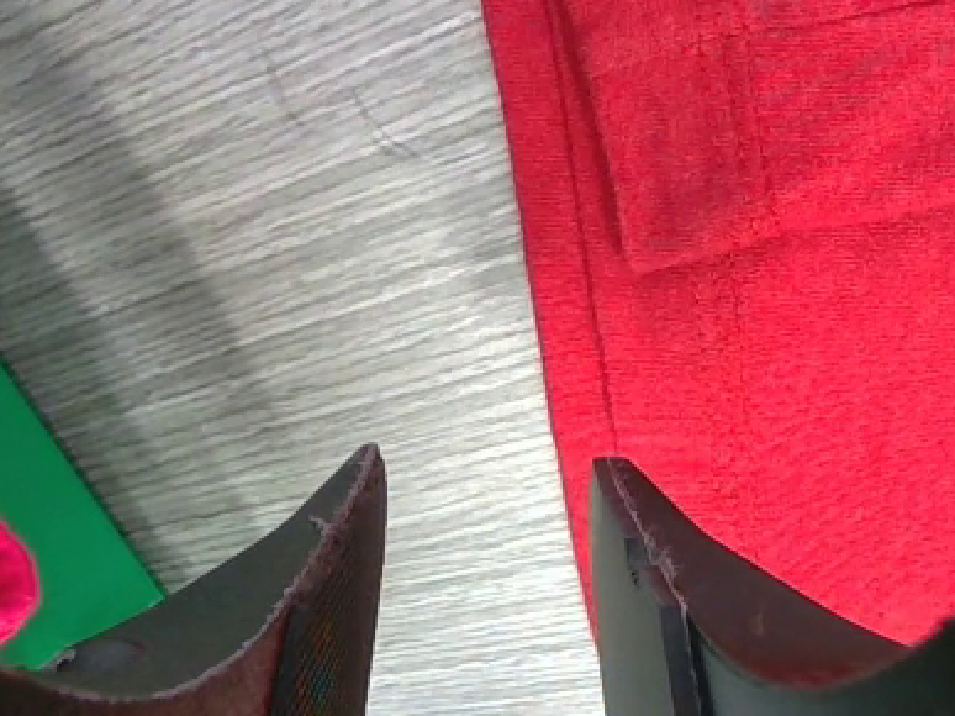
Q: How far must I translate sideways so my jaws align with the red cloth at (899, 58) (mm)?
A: 60 mm to the right
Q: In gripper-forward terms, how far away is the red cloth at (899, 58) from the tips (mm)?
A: approx. 41 mm
